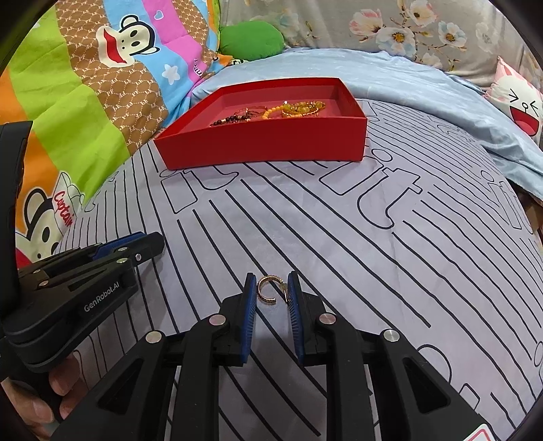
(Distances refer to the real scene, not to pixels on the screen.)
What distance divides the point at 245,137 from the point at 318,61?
620mm

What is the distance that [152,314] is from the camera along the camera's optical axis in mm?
129

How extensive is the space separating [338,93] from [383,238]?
1.064 ft

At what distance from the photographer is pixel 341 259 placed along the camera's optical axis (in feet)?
0.456

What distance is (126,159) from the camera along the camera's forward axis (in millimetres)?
327

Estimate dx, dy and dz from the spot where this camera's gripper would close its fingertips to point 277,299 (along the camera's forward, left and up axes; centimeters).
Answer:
(-0.1, -0.2, -0.9)

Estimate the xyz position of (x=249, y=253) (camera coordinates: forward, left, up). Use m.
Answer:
(0.153, 0.016, -0.018)

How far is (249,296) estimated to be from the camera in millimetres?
92

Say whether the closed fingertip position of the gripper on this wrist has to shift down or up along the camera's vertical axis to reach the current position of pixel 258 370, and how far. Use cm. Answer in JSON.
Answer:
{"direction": "down", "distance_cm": 4.5}

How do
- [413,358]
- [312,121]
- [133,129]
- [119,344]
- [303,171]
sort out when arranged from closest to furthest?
[413,358]
[119,344]
[312,121]
[303,171]
[133,129]

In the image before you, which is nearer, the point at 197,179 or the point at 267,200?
the point at 267,200

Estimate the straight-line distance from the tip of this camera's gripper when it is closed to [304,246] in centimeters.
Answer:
3.8

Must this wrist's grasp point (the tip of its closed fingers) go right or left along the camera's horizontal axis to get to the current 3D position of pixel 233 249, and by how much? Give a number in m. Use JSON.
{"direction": "left", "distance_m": 0.030}

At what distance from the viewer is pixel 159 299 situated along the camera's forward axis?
0.448 ft

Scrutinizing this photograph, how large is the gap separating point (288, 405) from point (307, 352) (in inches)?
2.33

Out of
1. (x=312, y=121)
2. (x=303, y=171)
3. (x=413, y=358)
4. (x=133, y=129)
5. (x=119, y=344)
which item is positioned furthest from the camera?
(x=133, y=129)

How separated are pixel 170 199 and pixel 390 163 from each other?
9.60 inches

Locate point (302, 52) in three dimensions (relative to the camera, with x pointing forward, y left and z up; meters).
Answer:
(0.755, -0.147, 0.865)

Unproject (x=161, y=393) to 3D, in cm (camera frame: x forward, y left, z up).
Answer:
(4.3, 3.5, -5.1)

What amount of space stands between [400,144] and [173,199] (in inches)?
11.16

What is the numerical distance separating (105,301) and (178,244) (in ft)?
0.334

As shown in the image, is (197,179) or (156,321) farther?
(197,179)

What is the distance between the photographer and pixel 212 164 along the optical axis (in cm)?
23.3

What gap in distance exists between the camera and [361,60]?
60.0 cm

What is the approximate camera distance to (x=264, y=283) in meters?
0.137

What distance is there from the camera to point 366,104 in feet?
1.034

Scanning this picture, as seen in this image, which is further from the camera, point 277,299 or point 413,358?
point 277,299
